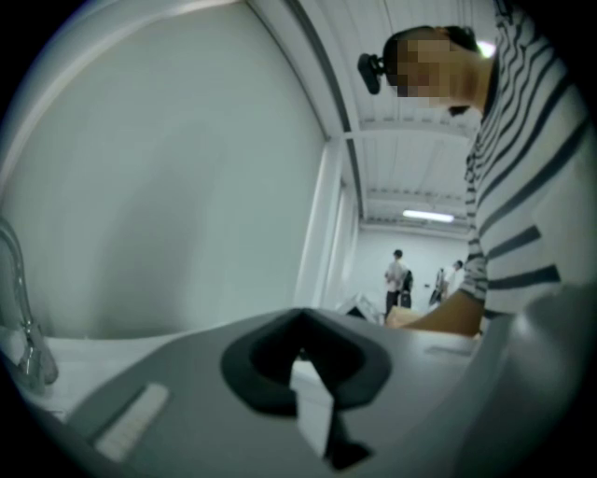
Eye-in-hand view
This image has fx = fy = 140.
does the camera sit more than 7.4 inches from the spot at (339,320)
no

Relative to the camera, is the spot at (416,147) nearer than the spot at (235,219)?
no

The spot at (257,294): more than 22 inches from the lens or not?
yes

